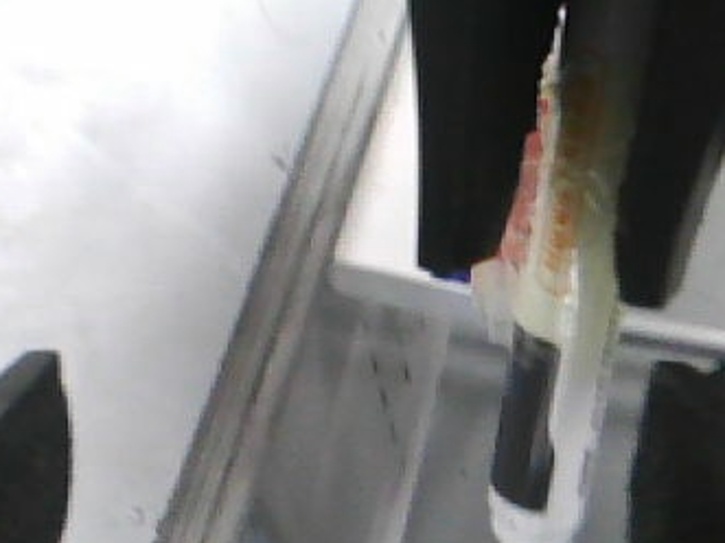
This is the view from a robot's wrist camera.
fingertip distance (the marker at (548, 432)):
6 cm
